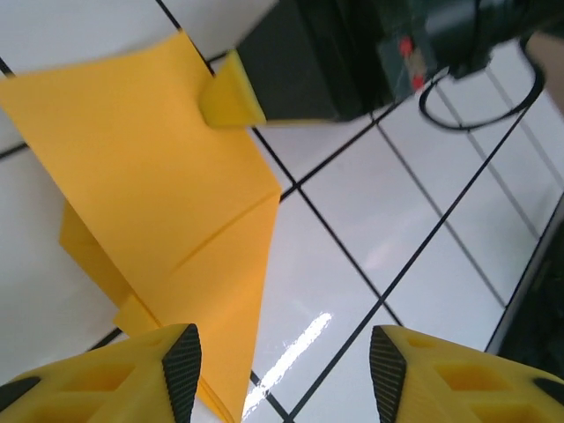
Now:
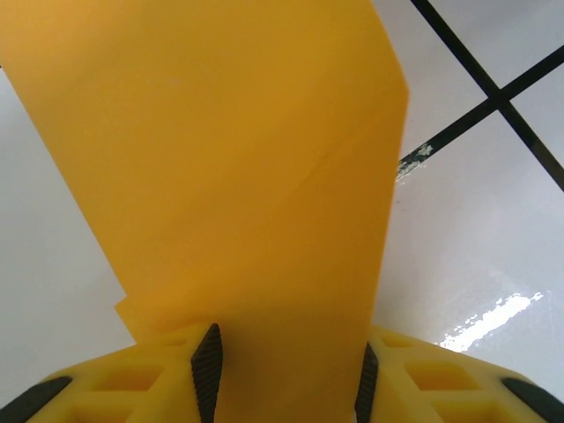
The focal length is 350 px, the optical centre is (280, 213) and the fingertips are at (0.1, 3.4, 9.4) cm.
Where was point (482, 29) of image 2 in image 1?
[287, 150]
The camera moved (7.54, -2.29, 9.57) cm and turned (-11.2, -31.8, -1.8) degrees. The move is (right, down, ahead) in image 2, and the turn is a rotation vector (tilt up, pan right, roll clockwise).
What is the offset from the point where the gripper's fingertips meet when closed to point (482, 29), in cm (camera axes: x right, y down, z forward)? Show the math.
In image 1: (287, 150)
Lens distortion: small
Without the rotation = (287, 150) rotated by (11.2, 31.8, 1.8) degrees = (520, 57)
Disparity in x = 520 - 482 = 38 px
Pixels from centre = 520 - 280 = 240 px
Depth = (focal length · move right - pixels from centre · move ahead) / disparity = (350 · 7.54 - 240 · 9.57) / 38 = (2639 - 2296.8) / 38 = 342.2 / 38 = 9.0 cm
Right of the camera = (x - centre x) · depth / focal length = (482 - 280) · 9.0 / 350 = 5.2 cm
Down from the camera = (y - centre y) · depth / focal length = (29 - 213) · 9.0 / 350 = -4.7 cm
Offset = (right, down, depth) - fingertips = (5.2, -4.7, 9.0) - (0.1, 3.4, 9.4) = (5.1, -8.1, -0.4) cm
Would the fingertips close on that exact spot? no
